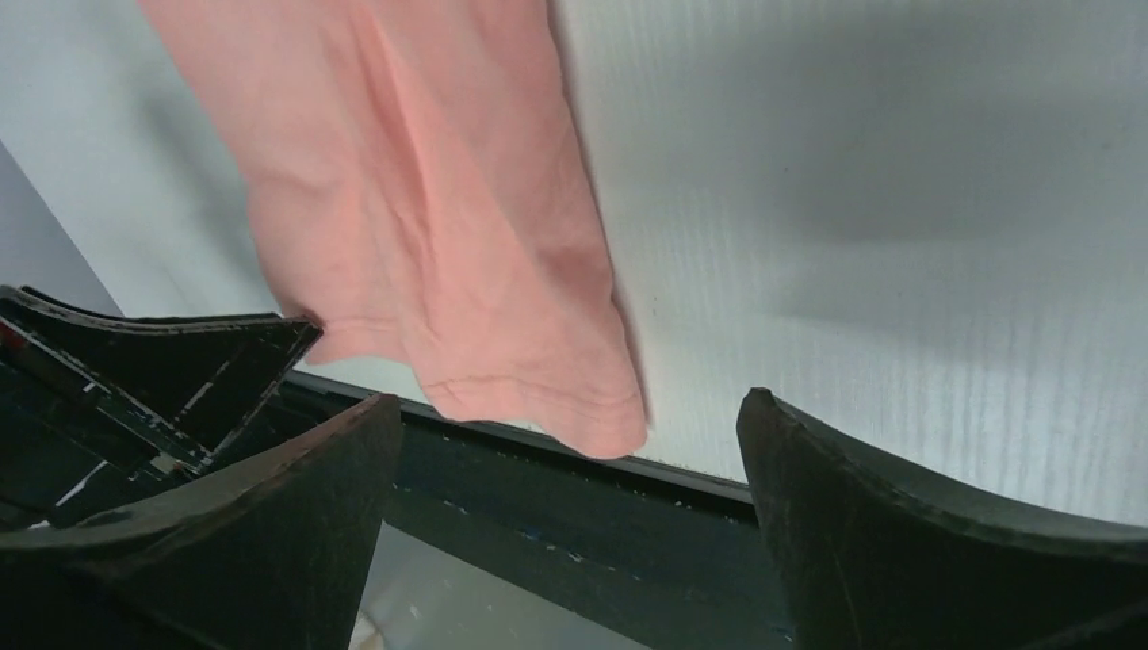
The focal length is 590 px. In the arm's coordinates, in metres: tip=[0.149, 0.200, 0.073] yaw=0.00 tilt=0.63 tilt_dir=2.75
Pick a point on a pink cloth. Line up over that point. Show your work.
Pink cloth: pixel (385, 102)
Where the gripper would land: (670, 280)
Offset right in the image ≈ -0.120 m
Offset up in the image ≈ 0.038 m
Image right, in the arm's axes = (cos(yaw), sin(yaw)) = (cos(0.00), sin(0.00)) = (1.000, 0.000)
Image up, in the arm's axes = (-sin(yaw), cos(yaw)) = (0.000, 1.000)
Move = offset right × image right + offset up × image up = -0.120 × (1.000, 0.000) + 0.038 × (0.000, 1.000) = (-0.120, 0.038) m
New position = tip + move = (0.149, 0.200) + (-0.120, 0.038) = (0.029, 0.238) m
Distance to move = √((-0.120)² + 0.038²) = 0.126 m
Lined up before moving (within 0.02 m)? 0.126 ≥ 0.02, so no
